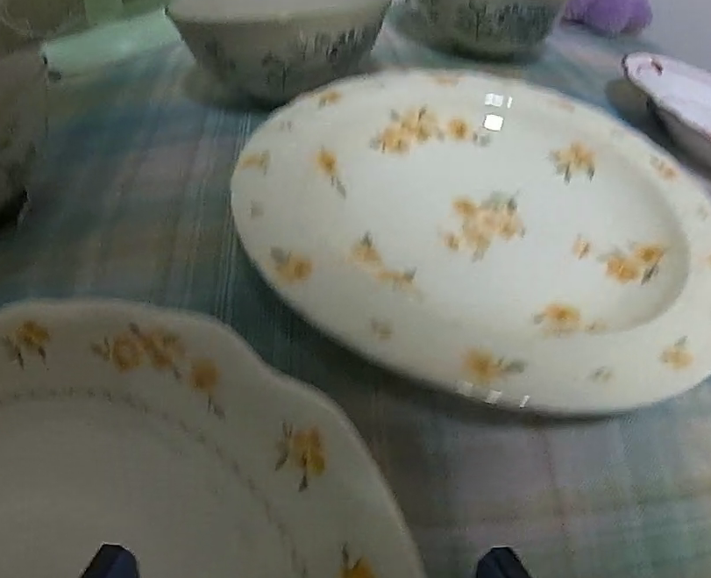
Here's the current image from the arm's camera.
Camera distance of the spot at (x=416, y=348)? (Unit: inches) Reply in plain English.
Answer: The spot at (x=416, y=348) appears at a camera distance of 5.7 in.
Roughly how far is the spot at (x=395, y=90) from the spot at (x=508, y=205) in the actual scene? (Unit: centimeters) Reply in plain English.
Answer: distance from the spot at (x=395, y=90) to the spot at (x=508, y=205) is roughly 8.2 cm
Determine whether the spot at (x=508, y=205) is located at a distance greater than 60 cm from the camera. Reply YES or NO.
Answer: NO
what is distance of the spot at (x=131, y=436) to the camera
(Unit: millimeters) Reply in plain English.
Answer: The z-distance from the camera to the spot at (x=131, y=436) is 141 mm.
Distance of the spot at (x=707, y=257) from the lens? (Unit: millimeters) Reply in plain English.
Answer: From where the picture was taken, the spot at (x=707, y=257) is about 182 mm away.
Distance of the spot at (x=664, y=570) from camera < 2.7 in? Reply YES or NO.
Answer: NO
